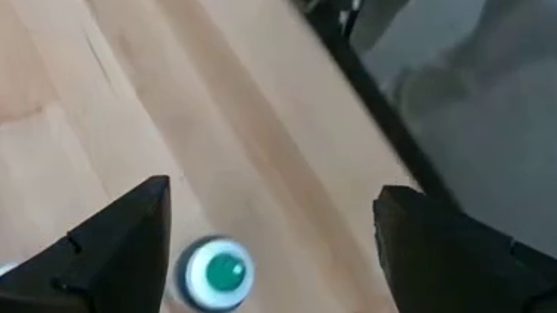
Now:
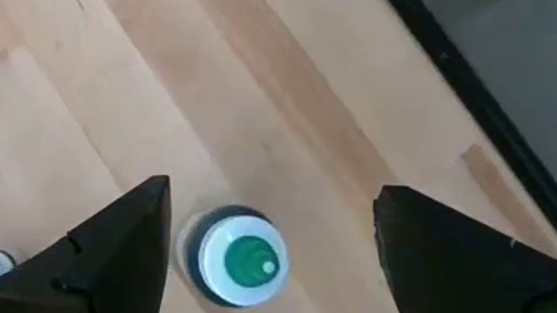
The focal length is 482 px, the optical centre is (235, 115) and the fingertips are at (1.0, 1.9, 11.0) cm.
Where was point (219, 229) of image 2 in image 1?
[204, 249]
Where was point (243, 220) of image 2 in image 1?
[222, 243]
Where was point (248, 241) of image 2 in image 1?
[225, 257]
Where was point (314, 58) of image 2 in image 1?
[292, 133]
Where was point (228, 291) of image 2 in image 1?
[206, 296]
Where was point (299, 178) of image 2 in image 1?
[271, 226]
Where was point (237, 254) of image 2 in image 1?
[216, 266]
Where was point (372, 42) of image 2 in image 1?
[342, 125]
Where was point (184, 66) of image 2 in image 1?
[184, 130]
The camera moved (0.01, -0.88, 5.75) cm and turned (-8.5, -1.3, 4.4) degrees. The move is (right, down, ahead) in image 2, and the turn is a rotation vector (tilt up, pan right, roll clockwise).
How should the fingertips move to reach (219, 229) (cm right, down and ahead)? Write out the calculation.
Same point in image 1: (204, 249)
Lens distortion: small
Corrected for the turn = (204, 249) rotated by (8.5, 1.3, -4.4) degrees = (223, 176)
Shift in y = 176 - 229 = -53 px
Pixels from centre = 176 - 115 = 61 px
Depth = (focal length × move down - pixels from centre × move ahead) / shift = (482 × (-0.88) - 61 × 5.75) / (-53) = (-424.16 - 350.75) / (-53) = -774.91 / (-53) = 14.6 cm
Right of the camera = (x - centre x) × depth / focal length = (219 - 235) × 14.6 / 482 = -0.5 cm
Down from the camera = (y - centre y) × depth / focal length = (229 - 115) × 14.6 / 482 = 3.5 cm
Offset = (right, down, depth) - fingertips = (-0.5, 3.5, 14.6) - (1.0, 1.9, 11.0) = (-1.5, 1.6, 3.6) cm
Is that point where the fingertips would close? no
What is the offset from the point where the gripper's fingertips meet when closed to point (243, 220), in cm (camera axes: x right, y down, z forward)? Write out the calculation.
Same point in image 1: (222, 243)
Lens distortion: small
Corrected for the turn = (222, 243) rotated by (8.5, 1.3, -4.4) degrees = (240, 169)
Shift in y = 169 - 220 = -51 px
Pixels from centre = 169 - 115 = 54 px
Depth = (focal length × move down - pixels from centre × move ahead) / shift = (482 × (-0.88) - 54 × 5.75) / (-51) = (-424.16 - 310.5) / (-51) = -734.66 / (-51) = 14.4 cm
Right of the camera = (x - centre x) × depth / focal length = (243 - 235) × 14.4 / 482 = 0.2 cm
Down from the camera = (y - centre y) × depth / focal length = (220 - 115) × 14.4 / 482 = 3.1 cm
Offset = (right, down, depth) - fingertips = (0.2, 3.1, 14.4) - (1.0, 1.9, 11.0) = (-0.8, 1.2, 3.4) cm
Is that point where the fingertips would close? no
